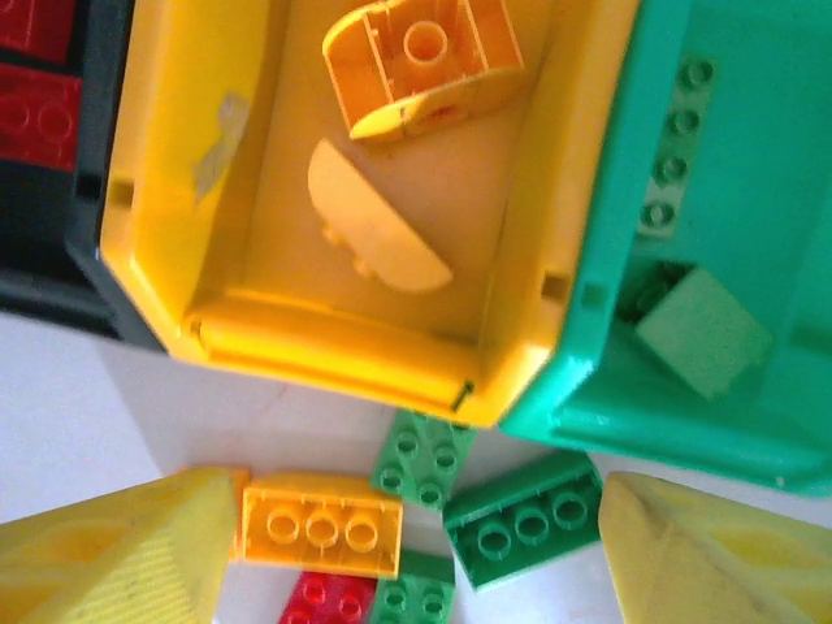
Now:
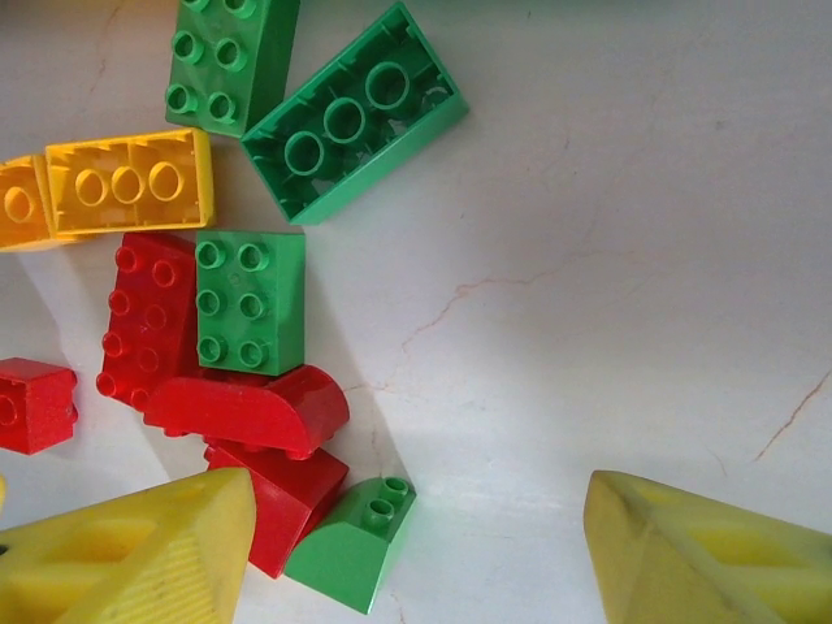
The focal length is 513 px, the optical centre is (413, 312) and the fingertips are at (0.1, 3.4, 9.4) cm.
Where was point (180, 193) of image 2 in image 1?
[375, 545]
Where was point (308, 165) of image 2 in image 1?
[496, 552]
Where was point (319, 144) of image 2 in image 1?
[511, 544]
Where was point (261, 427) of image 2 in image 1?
out of view
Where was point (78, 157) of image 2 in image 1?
[274, 497]
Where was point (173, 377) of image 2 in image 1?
out of view
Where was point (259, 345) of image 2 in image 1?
out of view
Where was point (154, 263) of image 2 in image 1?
[341, 596]
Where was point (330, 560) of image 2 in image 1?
out of view
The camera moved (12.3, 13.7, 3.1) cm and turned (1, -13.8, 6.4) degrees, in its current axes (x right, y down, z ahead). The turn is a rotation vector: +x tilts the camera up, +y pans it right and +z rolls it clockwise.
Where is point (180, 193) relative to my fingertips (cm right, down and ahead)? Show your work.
Match in image 1: (375, 545)
Lens distortion: small
Corrected for the turn = (375, 545) rotated by (-1, 13.8, -6.4) degrees = (527, 556)
Shift in y = 556 - 193 = 363 px
Pixels from centre = 556 - 312 = 244 px
Depth = (focal length * move down - pixels from centre * move ahead) / shift = (513 * 13.7 - 244 * 3.1) / 363 = (7028.1 - 756.4) / 363 = 6271.7 / 363 = 17.3 cm
Right of the camera = (x - centre x) * depth / focal length = (180 - 413) * 17.3 / 513 = -7.9 cm
Down from the camera = (y - centre y) * depth / focal length = (193 - 312) * 17.3 / 513 = -4.0 cm
From the fingertips = (right, down, depth) - fingertips = (-7.9, -4.0, 17.3) - (0.1, 3.4, 9.4) = (-8.0, -7.4, 7.9) cm
If I closed now, would that point be between the fingertips? no
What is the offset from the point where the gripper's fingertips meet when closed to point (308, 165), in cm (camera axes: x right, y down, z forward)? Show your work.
Match in image 1: (496, 552)
Lens distortion: small
Corrected for the turn = (496, 552) rotated by (-1, 13.8, -6.4) degrees = (662, 564)
Shift in y = 564 - 165 = 399 px
Pixels from centre = 564 - 312 = 252 px
Depth = (focal length * move down - pixels from centre * move ahead) / shift = (513 * 13.7 - 252 * 3.1) / 399 = (7028.1 - 781.2) / 399 = 6246.9 / 399 = 15.7 cm
Right of the camera = (x - centre x) * depth / focal length = (308 - 413) * 15.7 / 513 = -3.2 cm
Down from the camera = (y - centre y) * depth / focal length = (165 - 312) * 15.7 / 513 = -4.5 cm
From the fingertips = (right, down, depth) - fingertips = (-3.2, -4.5, 15.7) - (0.1, 3.4, 9.4) = (-3.3, -7.9, 6.3) cm
If I closed now, would that point be between the fingertips? no
